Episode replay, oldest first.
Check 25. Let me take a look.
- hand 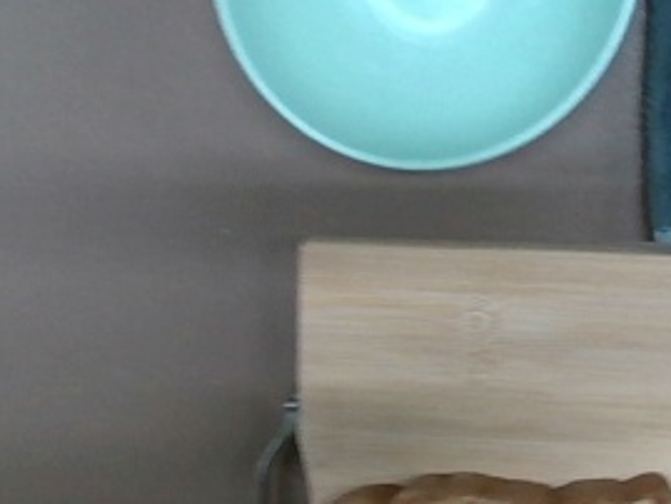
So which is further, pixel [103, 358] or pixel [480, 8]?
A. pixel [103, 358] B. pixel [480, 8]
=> A.
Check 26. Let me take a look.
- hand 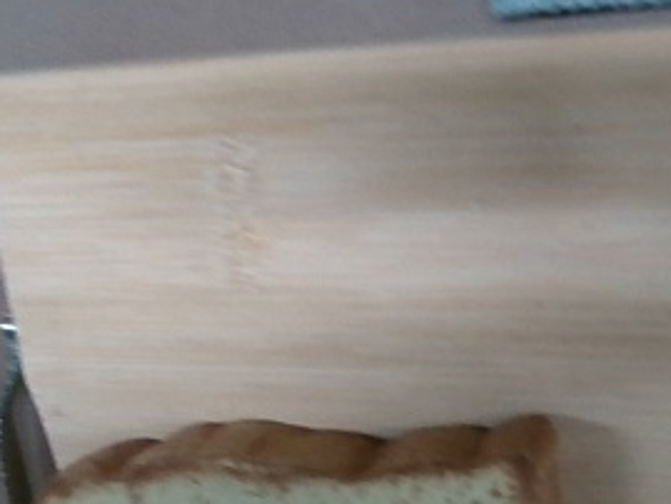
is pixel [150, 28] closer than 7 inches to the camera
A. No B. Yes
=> A.
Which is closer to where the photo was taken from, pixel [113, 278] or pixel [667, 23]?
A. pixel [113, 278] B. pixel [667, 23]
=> B.
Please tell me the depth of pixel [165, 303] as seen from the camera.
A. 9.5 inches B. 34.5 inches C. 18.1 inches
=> A.
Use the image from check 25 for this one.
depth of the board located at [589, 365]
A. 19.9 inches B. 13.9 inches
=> B.
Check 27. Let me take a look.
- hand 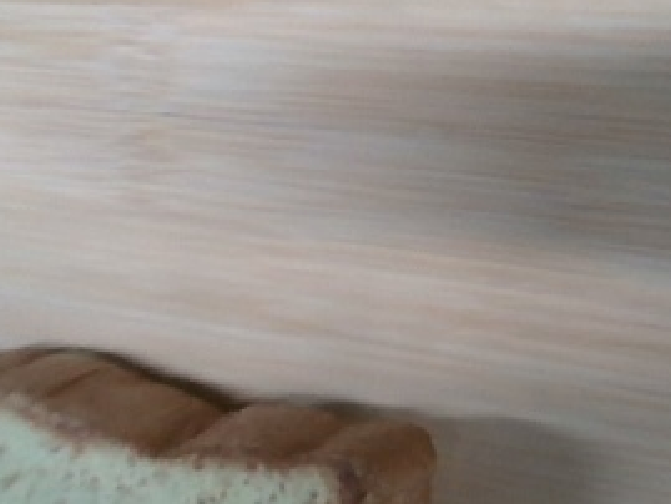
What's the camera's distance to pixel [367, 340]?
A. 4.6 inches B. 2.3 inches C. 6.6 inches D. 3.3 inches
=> C.
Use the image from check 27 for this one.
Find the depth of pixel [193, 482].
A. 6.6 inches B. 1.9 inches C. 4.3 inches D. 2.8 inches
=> A.
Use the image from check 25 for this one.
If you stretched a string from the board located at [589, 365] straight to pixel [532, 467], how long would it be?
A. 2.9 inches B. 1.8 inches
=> B.
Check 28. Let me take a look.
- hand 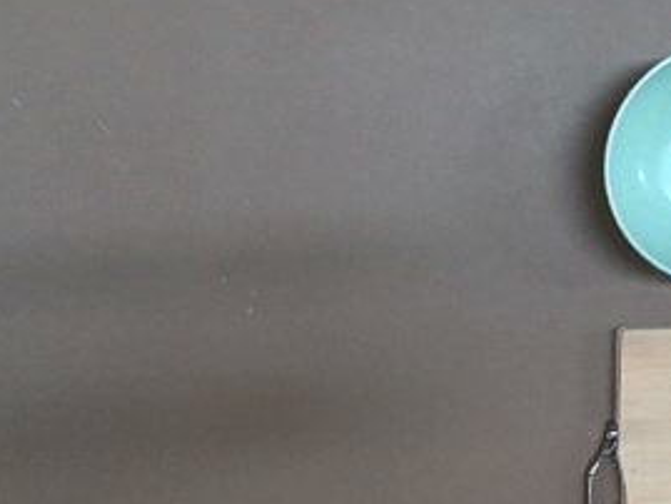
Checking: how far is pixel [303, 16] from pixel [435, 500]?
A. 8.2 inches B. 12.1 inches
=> B.
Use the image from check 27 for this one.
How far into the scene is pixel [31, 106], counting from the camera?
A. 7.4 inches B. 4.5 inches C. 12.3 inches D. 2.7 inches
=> A.
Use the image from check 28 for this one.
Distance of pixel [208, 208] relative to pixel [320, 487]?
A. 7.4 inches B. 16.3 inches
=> A.
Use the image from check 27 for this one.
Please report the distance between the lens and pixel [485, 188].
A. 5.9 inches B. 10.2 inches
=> A.
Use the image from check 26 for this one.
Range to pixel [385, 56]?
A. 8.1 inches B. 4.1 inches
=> A.
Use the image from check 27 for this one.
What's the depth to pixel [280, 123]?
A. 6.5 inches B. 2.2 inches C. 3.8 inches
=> A.
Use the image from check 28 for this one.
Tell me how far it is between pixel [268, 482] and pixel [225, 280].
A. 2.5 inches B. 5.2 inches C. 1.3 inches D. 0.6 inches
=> B.
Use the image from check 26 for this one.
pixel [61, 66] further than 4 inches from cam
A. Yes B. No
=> A.
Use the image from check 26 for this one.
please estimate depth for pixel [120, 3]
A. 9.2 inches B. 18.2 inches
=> A.
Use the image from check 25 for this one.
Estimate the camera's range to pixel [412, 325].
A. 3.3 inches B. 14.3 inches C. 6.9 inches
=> B.
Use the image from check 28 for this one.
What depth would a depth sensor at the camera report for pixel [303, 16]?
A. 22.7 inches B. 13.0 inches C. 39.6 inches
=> A.
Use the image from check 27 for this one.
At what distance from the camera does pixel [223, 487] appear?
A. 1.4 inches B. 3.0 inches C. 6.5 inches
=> C.
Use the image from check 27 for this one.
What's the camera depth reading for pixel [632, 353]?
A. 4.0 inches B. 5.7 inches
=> B.
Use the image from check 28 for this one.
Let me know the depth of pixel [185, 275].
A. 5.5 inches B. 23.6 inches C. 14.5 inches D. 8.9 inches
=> B.
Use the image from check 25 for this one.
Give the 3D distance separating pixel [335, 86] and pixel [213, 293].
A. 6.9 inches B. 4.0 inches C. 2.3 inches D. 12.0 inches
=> B.
